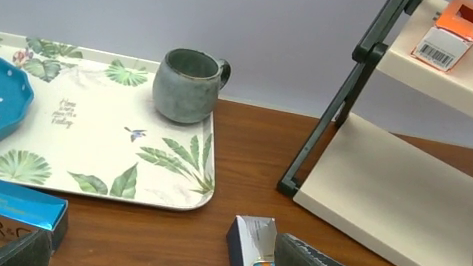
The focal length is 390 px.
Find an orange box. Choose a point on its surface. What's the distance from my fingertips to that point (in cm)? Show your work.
Where the fingertips would meet: at (160, 244), depth ≈ 14.8 cm
Orange box: at (452, 36), depth ≈ 33.6 cm
Ahead = object depth − fingertip depth = 33.6 − 14.8 = 18.8 cm
Right of the fingertips ≈ 24.4 cm
Down from the fingertips ≈ -15.0 cm
Total distance = √(ahead² + right² + down²) = √(18.8² + 24.4² + (-15.0)²) = 34.3 cm
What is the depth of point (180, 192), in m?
0.499
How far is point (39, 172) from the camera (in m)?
0.473
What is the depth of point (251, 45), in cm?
62.8
